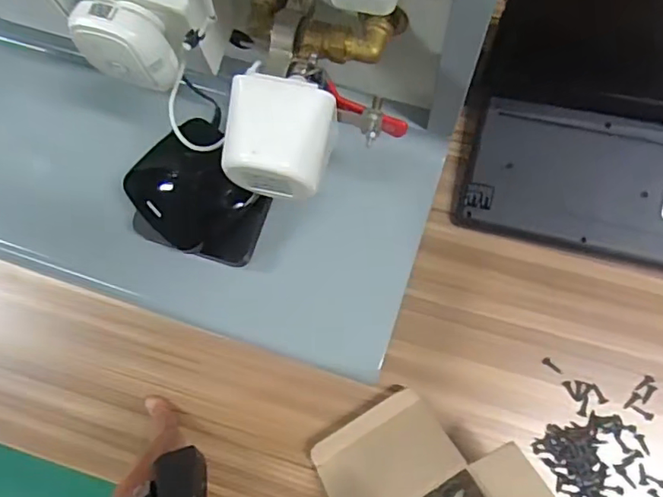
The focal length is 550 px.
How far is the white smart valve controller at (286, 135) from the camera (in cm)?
36.5
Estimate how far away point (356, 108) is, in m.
0.380
